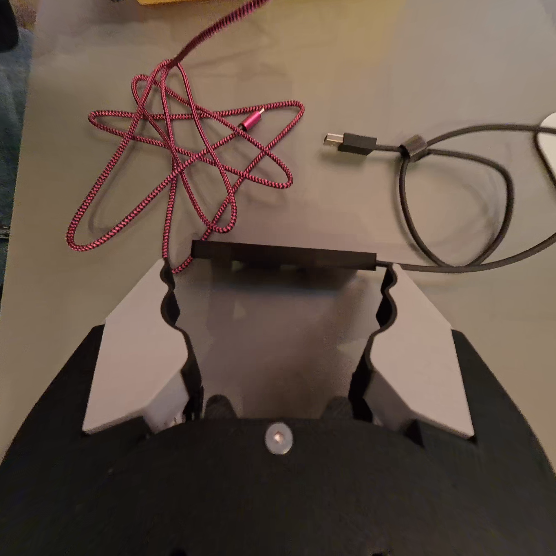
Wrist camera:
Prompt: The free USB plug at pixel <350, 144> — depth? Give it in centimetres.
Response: 17.6 cm

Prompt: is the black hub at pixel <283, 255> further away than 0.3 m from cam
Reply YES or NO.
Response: NO

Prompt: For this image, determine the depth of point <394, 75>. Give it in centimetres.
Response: 20.3 cm

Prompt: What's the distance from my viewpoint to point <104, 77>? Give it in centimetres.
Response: 19.9 cm

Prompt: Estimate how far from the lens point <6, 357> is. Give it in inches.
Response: 5.8 in

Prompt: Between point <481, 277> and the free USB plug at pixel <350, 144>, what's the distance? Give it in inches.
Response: 5.3 in

